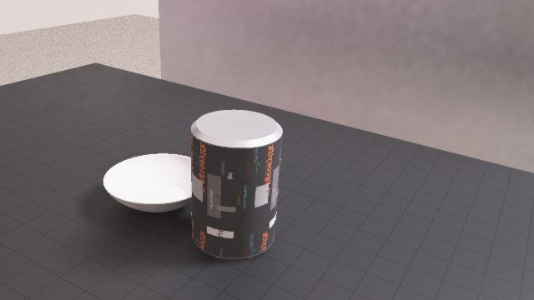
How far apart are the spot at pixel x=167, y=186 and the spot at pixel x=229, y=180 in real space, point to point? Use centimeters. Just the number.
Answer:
15.4
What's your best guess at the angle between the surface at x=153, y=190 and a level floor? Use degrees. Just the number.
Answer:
0
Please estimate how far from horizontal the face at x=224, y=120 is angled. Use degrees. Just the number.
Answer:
0
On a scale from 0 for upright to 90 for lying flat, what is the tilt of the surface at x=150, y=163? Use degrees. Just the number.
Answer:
40
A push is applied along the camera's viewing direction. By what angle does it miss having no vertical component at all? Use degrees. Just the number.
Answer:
25
